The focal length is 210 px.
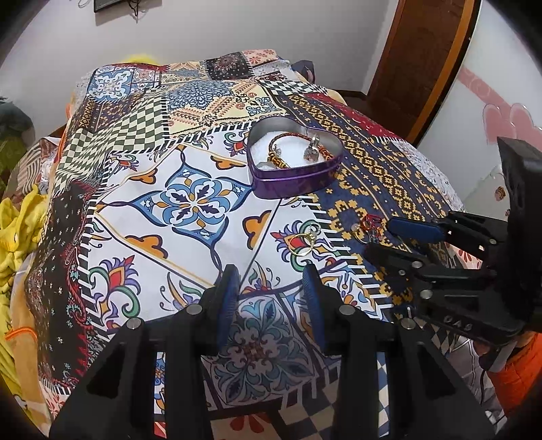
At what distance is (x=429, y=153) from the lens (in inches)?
35.76

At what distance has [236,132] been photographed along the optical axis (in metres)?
0.251

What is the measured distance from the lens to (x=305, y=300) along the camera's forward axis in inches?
5.47

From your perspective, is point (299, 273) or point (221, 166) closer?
point (299, 273)

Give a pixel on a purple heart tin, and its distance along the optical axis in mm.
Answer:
(294, 179), 180 mm

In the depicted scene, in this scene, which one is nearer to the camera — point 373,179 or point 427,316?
point 427,316

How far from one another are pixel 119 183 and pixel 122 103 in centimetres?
36.2

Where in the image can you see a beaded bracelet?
(291,149)

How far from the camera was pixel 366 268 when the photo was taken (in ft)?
0.505

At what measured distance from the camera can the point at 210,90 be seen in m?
0.287

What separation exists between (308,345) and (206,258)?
8.8cm

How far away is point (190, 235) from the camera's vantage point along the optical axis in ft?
0.483

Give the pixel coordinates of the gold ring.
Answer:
(303, 244)

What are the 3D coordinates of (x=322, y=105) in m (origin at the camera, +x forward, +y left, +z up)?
(0.304, -0.084, 0.187)

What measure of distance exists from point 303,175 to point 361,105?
212.9 centimetres

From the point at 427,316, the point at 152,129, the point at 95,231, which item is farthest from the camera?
the point at 152,129

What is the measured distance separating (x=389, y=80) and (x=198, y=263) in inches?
86.15

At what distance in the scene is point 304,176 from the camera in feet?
0.588

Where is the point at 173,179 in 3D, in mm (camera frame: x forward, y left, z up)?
(196, 101, 40)

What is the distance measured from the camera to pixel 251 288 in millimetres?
127
